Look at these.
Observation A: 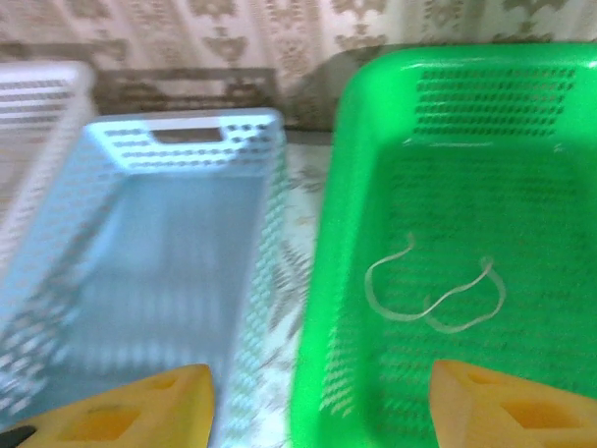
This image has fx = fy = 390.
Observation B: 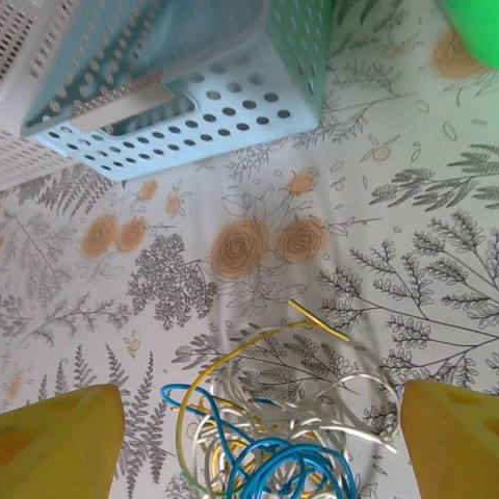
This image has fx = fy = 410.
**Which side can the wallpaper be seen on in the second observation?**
right

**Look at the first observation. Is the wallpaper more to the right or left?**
left

